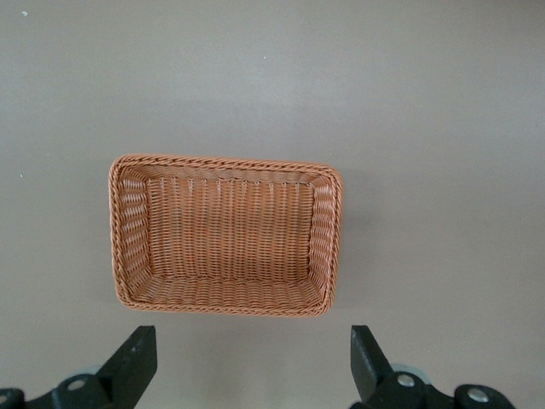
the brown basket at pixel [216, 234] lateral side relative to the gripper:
left
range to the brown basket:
54.6cm
